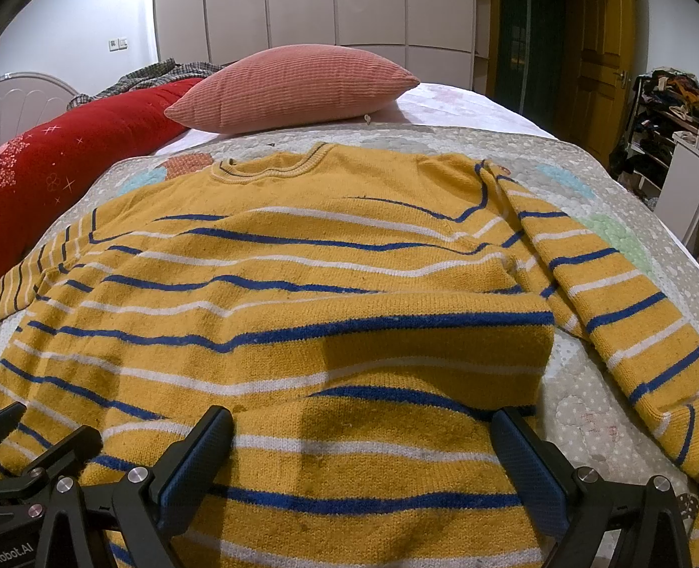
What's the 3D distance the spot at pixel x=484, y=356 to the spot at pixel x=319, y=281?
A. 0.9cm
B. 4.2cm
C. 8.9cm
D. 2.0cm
C
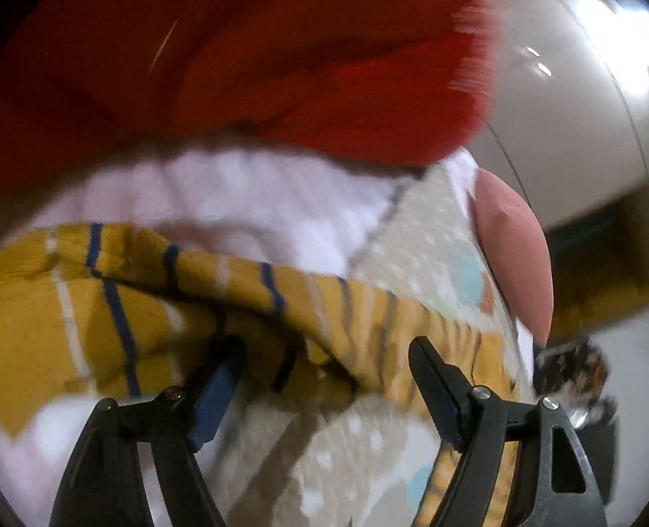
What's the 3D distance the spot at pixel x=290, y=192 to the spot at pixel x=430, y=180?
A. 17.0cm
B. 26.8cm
B
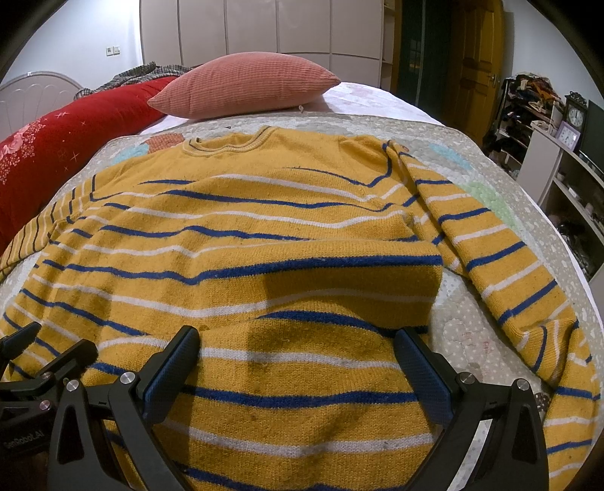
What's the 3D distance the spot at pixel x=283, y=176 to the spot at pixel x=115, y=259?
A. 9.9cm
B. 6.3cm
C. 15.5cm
C
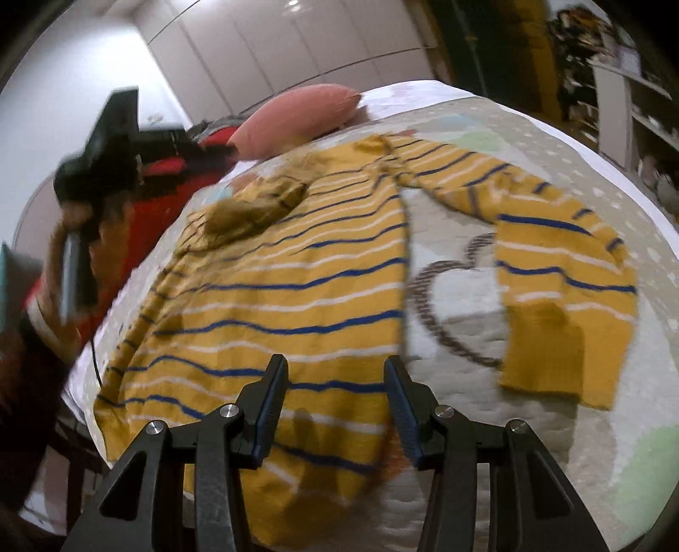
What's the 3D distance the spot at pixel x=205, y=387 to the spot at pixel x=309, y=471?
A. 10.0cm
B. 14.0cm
A
